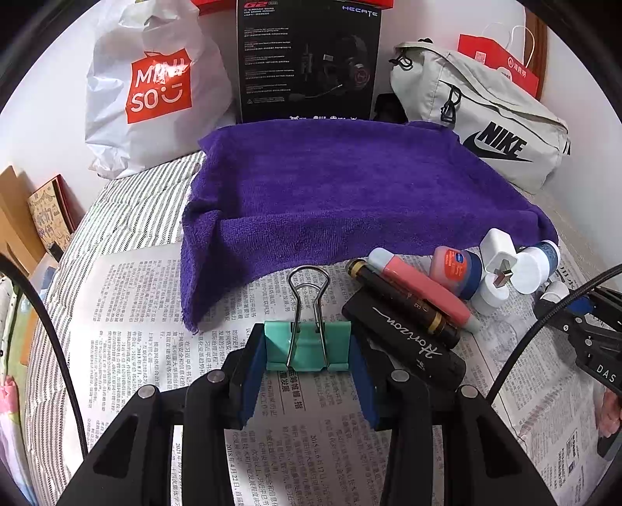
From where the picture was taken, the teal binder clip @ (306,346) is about 109 millimetres away.
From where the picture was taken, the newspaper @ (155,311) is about 127 millimetres away.
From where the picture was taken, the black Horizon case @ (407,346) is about 111 millimetres away.
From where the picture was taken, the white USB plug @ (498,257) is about 143 millimetres away.
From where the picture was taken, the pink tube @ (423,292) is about 133 millimetres away.
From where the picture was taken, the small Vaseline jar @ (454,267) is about 135 millimetres away.
